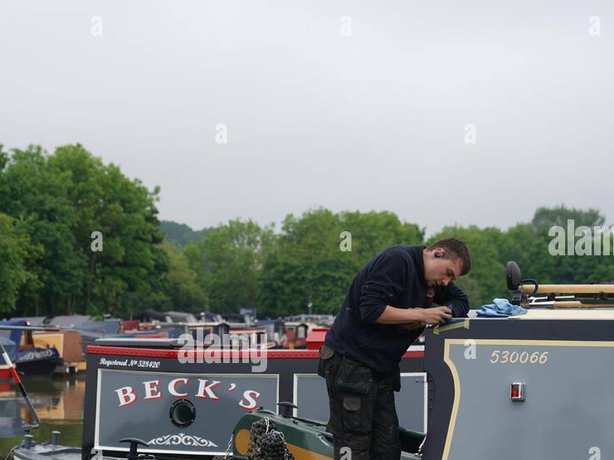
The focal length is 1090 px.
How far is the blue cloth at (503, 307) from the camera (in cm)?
597.7
